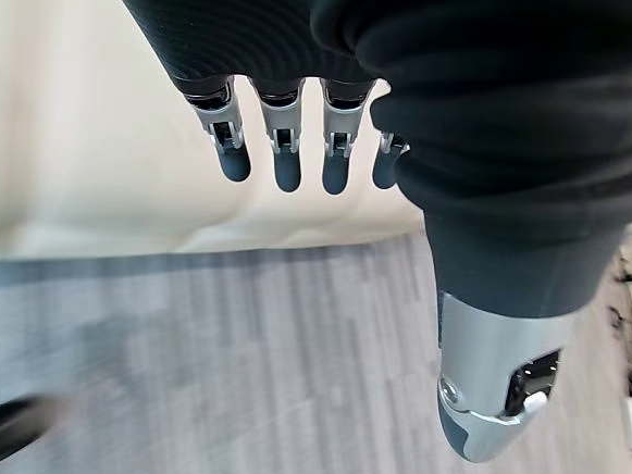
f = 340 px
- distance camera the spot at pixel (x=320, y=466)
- around 0.768 meters
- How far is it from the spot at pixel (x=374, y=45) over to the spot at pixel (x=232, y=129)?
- around 0.113 meters
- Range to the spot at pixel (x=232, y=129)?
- around 0.157 meters
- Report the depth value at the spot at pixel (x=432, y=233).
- around 0.063 meters
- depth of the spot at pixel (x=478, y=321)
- around 0.061 meters
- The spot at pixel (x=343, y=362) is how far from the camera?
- around 0.897 meters
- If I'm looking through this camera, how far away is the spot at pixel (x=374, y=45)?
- around 0.055 meters
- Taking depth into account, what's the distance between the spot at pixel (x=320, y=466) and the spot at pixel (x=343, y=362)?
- around 0.245 meters
